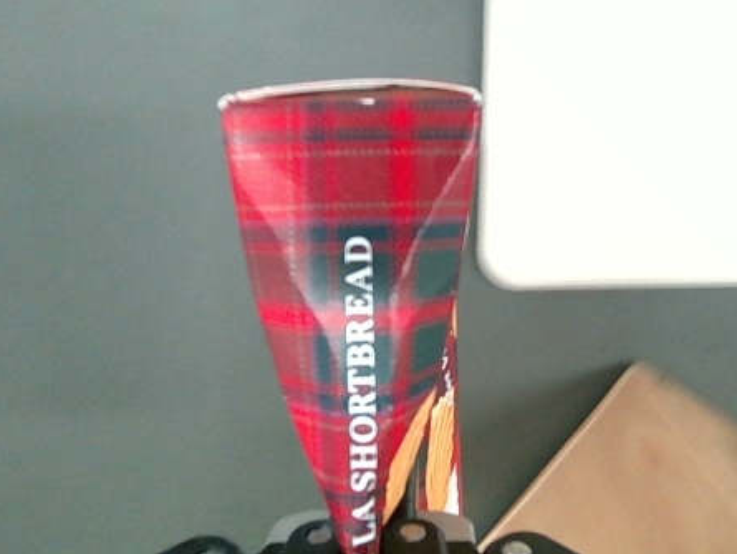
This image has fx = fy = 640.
How far does the point at (610, 337) lie from the point of view of this shot (inches)? A rough figure will do. Digits only.
Answer: 21
Can you estimate how far the point at (231, 432) is from the point at (477, 244) (inches)? A rough figure will do. Digits only.
Answer: 11
Camera distance of the point at (669, 538) (inches)? A rough figure will do. Digits only.
Answer: 17
How far does the camera sit from the point at (477, 244) (inches)? A rough figure will do. Digits only.
Answer: 20
Guess how far the point at (231, 324) is from the lens. (Unit: inches) A rough figure will do. Digits only.
Answer: 21
